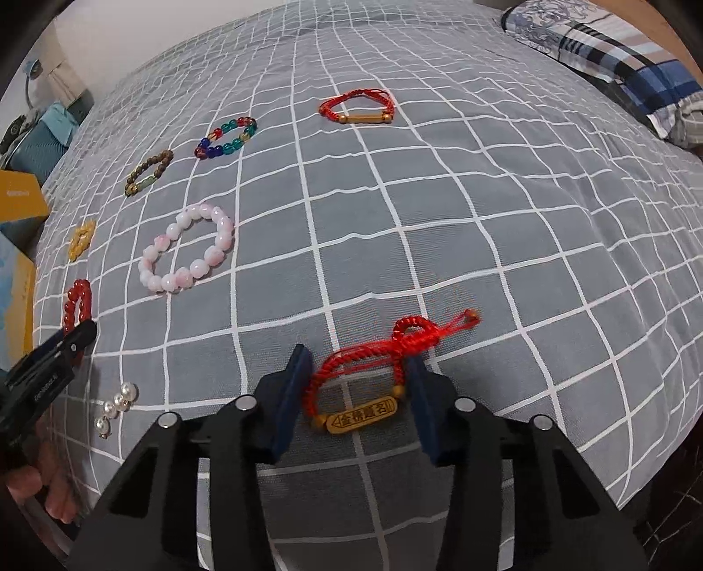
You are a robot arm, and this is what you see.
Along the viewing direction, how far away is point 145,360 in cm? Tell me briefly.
The depth is 12.3 cm.
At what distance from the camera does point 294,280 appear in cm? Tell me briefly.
Its depth is about 13.9 cm.
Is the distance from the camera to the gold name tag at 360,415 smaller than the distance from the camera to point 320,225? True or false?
True
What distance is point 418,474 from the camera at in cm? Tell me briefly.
I'd estimate 9.0 cm.
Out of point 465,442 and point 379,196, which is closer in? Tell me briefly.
Point 465,442, I think.
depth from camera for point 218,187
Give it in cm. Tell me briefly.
It's roughly 18.0 cm from the lens.
